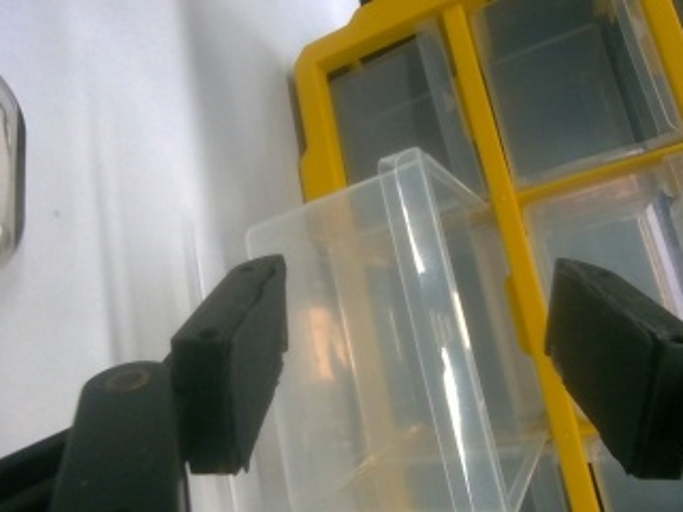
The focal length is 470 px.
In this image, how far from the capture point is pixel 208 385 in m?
0.068

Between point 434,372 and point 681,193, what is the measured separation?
0.161 metres

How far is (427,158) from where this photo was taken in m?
0.156

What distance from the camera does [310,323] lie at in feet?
0.562

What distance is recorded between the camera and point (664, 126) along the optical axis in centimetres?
20.6

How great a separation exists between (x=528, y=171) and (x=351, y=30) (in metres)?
0.141

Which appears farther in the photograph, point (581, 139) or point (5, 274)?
point (581, 139)

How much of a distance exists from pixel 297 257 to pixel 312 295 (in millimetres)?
16

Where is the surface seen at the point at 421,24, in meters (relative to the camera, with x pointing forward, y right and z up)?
(0.271, 0.048, 0.137)

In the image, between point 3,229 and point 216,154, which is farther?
point 216,154

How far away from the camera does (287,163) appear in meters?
0.282

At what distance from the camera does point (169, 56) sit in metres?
0.213

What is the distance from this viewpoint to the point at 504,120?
0.831 feet

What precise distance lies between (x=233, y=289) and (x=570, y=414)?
19.5cm

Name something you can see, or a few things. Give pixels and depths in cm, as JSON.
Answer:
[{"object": "drawer", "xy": [404, 342], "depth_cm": 15.1}]

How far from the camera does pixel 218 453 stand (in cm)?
7.0

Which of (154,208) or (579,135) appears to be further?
(579,135)

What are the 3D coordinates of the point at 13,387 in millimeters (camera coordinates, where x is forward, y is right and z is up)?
(125, -84, -34)
